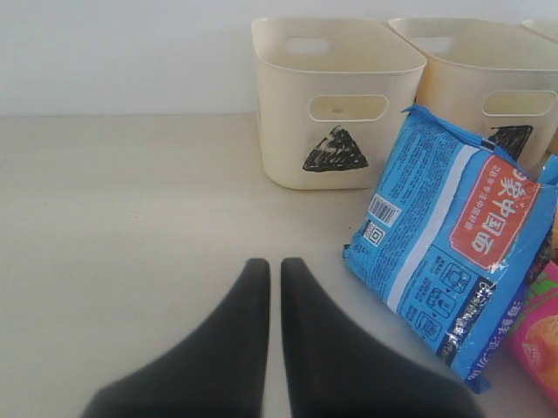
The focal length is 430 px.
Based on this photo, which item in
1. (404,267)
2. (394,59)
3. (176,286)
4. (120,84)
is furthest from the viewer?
(120,84)

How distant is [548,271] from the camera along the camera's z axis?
29.8 cm

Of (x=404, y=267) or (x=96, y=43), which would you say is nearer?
(x=404, y=267)

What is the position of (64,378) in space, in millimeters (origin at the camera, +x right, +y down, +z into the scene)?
(-146, 129, 296)

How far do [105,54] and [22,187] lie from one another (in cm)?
23.3

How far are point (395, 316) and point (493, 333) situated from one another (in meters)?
0.092

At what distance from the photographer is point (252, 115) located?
26.84 inches

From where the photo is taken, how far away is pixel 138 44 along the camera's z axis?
614 mm

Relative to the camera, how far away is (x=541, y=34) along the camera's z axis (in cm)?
59.0

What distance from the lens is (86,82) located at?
63.5cm

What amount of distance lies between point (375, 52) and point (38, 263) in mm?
480

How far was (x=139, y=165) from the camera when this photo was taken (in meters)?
0.539

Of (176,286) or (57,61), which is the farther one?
(57,61)

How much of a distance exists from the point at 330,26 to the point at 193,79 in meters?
0.216

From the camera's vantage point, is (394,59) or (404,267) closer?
(404,267)

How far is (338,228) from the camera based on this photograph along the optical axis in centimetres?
44.3

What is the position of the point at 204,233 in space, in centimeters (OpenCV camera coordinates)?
(-7.3, 4.5, 43.1)

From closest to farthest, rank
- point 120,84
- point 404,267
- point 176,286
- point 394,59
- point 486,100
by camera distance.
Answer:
1. point 404,267
2. point 176,286
3. point 486,100
4. point 394,59
5. point 120,84

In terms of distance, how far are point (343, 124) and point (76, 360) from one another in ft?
1.030

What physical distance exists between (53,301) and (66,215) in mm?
122

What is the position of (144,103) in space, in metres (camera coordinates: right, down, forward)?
(-0.205, -0.133, 0.664)

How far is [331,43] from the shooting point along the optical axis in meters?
0.642

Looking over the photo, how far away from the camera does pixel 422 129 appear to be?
12.36 inches
